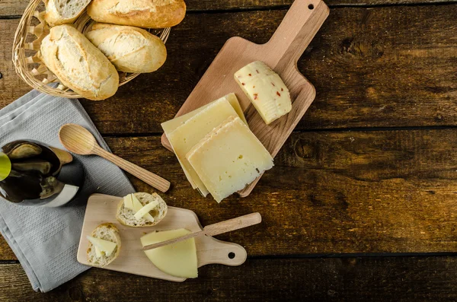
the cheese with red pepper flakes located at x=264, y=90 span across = 5.3cm
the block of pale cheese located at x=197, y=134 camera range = 85.8cm
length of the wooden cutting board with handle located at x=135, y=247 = 24.6cm
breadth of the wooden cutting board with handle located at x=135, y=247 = 10.6cm
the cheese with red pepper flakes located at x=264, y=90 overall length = 8.7cm
